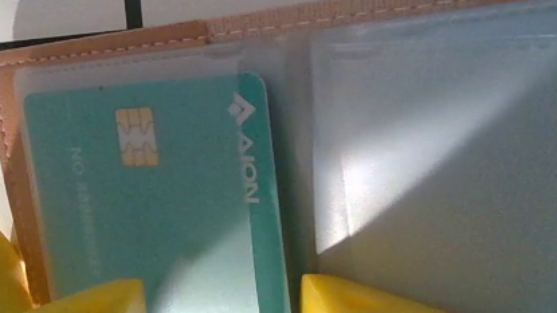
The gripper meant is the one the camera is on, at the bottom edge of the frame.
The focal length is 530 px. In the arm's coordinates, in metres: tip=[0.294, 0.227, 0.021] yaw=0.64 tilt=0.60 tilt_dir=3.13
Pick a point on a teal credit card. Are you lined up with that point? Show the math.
Teal credit card: at (171, 184)
Spot straight below the gripper: (225, 301)
Gap right in the picture ≈ -0.009 m
Gap up in the picture ≈ 0.021 m
Picture right, in the arm's axes = (cos(yaw), sin(yaw)) = (cos(0.64), sin(0.64)) = (0.802, 0.597)
Picture up, in the arm's axes = (-sin(yaw), cos(yaw)) = (-0.597, 0.802)
Move = gap right × picture right + gap up × picture up = -0.009 × (0.802, 0.597) + 0.021 × (-0.597, 0.802) = (-0.020, 0.011) m
Target = tip + move = (0.294, 0.227) + (-0.020, 0.011) = (0.274, 0.238) m
Distance to move = √((-0.020)² + 0.011²) = 0.023 m
Lined up (within 0.02 m)? 0.023 ≥ 0.02, so no
